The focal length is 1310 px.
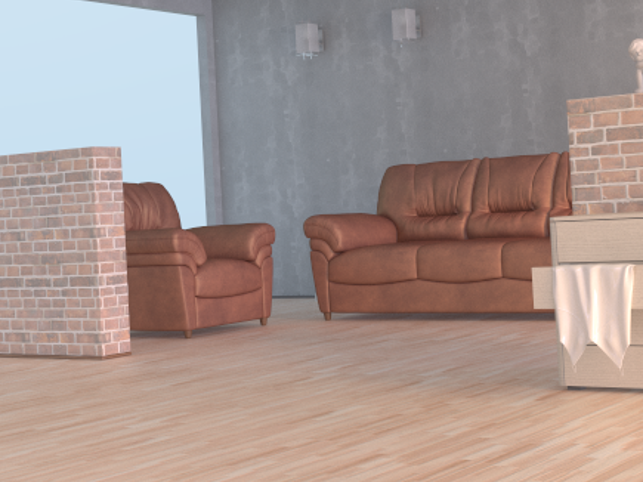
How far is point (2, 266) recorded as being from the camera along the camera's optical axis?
695 centimetres

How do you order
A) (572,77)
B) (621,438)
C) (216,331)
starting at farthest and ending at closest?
(572,77)
(216,331)
(621,438)

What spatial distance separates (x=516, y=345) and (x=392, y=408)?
1.84 metres

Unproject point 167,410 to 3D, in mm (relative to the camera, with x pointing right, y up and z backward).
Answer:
(-545, -599, -4716)

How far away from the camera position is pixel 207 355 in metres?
6.48

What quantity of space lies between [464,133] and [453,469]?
6.26 m

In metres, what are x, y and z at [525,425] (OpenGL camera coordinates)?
(0.62, -0.55, -3.98)

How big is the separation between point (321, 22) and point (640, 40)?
541 centimetres

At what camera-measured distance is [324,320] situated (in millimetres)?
8180

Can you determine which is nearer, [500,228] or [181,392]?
[181,392]

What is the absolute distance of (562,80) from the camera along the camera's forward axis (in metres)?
8.99

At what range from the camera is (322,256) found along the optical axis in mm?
8101

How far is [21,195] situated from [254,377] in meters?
2.02

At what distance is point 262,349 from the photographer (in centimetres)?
662

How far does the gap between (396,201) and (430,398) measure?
13.3 feet

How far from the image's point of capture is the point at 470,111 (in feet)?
30.9

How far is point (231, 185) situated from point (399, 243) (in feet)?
10.1

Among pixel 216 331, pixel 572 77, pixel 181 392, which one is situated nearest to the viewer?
pixel 181 392

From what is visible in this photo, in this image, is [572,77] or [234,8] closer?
[572,77]

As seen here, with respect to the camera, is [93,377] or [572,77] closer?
[93,377]

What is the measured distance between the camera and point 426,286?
25.2 ft

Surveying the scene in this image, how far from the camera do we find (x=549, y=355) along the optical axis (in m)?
5.68

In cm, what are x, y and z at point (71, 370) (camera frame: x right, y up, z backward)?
(-116, -60, -617)
